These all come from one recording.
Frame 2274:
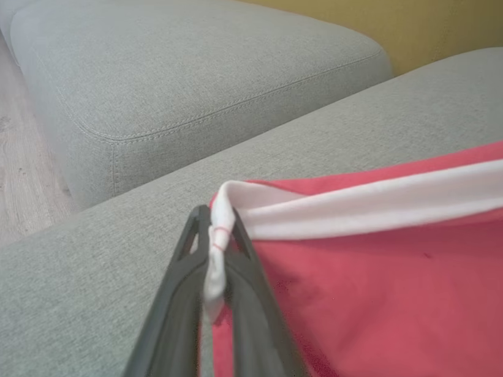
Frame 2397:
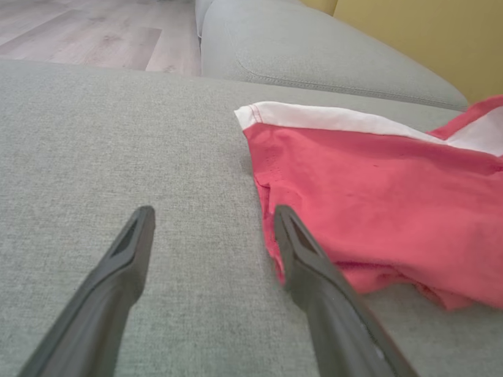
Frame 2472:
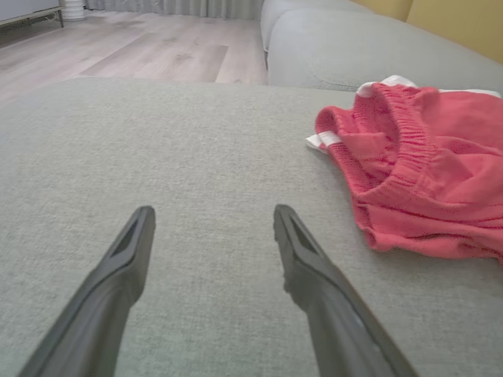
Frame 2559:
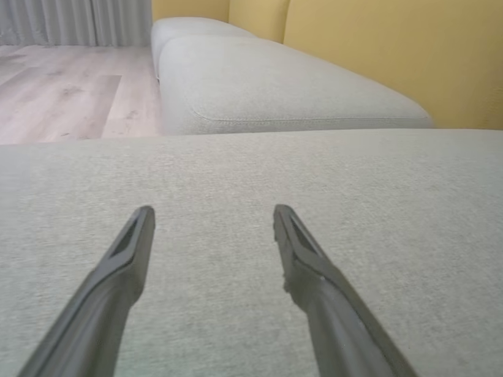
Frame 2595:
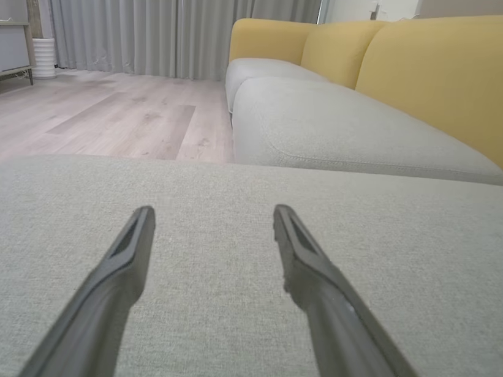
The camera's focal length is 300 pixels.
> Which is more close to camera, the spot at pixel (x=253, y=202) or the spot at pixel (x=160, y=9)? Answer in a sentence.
From the camera's viewpoint, the closer of the spot at pixel (x=253, y=202) and the spot at pixel (x=160, y=9) is the spot at pixel (x=253, y=202).
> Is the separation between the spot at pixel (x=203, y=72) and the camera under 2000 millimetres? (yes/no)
no
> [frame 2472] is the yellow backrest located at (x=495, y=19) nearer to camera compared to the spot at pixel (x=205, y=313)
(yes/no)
no
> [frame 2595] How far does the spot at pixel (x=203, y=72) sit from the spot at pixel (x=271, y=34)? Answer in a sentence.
distance from the spot at pixel (x=271, y=34) to the spot at pixel (x=203, y=72) is roughly 1158 millimetres
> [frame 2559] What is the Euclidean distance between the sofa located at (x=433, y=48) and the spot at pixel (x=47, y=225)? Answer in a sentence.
From the sofa located at (x=433, y=48) to the spot at pixel (x=47, y=225) it is 863 millimetres.
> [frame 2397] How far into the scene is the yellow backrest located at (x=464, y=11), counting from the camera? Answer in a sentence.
The estimated depth of the yellow backrest located at (x=464, y=11) from the camera is 802 millimetres.
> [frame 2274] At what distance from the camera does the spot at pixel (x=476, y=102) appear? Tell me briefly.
The depth of the spot at pixel (x=476, y=102) is 281 millimetres.
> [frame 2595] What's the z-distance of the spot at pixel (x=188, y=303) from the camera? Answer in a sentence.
Judging by eye, the spot at pixel (x=188, y=303) is 202 millimetres from the camera.
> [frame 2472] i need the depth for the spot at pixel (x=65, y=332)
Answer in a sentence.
Seen from the camera, the spot at pixel (x=65, y=332) lies at a depth of 55 millimetres.
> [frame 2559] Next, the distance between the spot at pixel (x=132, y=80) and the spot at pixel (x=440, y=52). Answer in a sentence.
The spot at pixel (x=440, y=52) lies at a distance from the spot at pixel (x=132, y=80) of about 1798 millimetres.
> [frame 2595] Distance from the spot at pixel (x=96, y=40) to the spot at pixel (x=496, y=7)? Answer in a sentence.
Measured point to point, the spot at pixel (x=496, y=7) and the spot at pixel (x=96, y=40) are 3544 millimetres apart.
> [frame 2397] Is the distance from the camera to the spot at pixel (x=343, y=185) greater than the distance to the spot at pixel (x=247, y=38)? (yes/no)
no
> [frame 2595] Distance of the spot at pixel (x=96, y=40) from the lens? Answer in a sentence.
Measured from the camera, the spot at pixel (x=96, y=40) is 3239 millimetres away.
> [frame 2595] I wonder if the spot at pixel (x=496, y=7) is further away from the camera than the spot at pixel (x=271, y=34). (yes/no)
no
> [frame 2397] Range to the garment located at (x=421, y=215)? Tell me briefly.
The depth of the garment located at (x=421, y=215) is 195 millimetres.
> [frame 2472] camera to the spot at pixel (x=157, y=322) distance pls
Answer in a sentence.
Judging by eye, the spot at pixel (x=157, y=322) is 144 millimetres from the camera.
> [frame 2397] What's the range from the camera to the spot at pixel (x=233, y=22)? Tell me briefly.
The depth of the spot at pixel (x=233, y=22) is 877 millimetres.
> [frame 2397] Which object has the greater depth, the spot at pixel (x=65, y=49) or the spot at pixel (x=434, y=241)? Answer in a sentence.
Between the spot at pixel (x=434, y=241) and the spot at pixel (x=65, y=49), the one that lies farther from the camera is the spot at pixel (x=65, y=49).
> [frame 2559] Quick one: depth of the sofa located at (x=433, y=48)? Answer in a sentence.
The range from the camera to the sofa located at (x=433, y=48) is 741 millimetres.
